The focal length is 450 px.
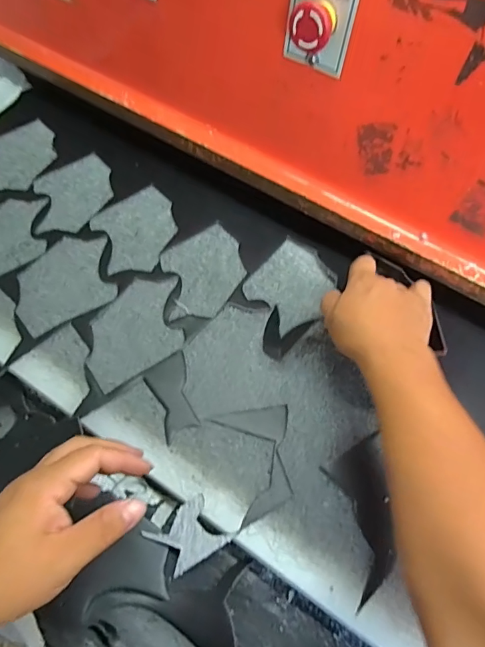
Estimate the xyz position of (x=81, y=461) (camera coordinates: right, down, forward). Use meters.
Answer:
(-0.105, 0.090, 0.291)

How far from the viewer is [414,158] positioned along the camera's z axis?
0.43 meters

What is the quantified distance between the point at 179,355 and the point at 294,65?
30.7cm

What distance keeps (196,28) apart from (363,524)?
0.51 m

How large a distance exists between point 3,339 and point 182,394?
0.657ft

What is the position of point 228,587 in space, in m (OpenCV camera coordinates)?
(-0.012, 0.229, 0.387)

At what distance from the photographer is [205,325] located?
0.49m

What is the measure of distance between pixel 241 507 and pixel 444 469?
0.19 metres

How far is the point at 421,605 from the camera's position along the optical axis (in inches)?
10.79

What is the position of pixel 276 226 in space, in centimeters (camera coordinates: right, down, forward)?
(4.4, -12.4, 57.4)

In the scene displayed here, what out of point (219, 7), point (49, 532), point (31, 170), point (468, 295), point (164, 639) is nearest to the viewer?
point (49, 532)

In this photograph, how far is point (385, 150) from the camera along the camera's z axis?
0.44 m

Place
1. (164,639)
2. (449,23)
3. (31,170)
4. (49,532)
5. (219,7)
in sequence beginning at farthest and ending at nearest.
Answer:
(31,170), (219,7), (164,639), (449,23), (49,532)

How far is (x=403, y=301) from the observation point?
399 millimetres

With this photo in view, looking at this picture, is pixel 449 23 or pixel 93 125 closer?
pixel 449 23

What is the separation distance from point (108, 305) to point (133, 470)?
0.23 m

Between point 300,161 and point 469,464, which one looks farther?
point 300,161

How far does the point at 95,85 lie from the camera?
0.57 metres

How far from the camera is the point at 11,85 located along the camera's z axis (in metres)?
0.67

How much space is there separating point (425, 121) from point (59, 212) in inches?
16.68

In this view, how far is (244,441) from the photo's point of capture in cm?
43.0

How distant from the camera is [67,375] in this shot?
0.45 metres

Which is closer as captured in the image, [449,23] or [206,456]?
[449,23]
